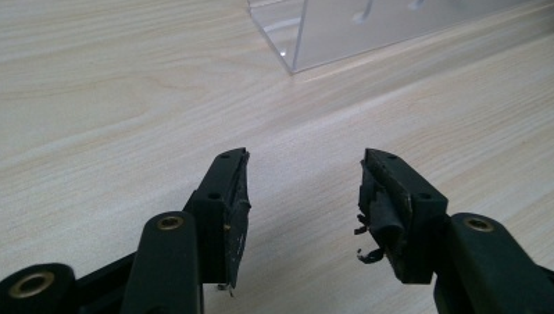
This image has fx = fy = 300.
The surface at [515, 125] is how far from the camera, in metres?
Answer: 0.175 metres.
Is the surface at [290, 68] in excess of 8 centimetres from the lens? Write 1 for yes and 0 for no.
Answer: 1
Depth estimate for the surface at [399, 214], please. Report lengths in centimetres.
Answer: 8.0 centimetres.
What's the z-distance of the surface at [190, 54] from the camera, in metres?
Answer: 0.181 metres.
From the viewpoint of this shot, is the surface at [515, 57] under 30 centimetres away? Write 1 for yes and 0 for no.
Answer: 1
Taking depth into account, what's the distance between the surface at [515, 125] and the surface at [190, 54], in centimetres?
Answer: 19.8 centimetres.
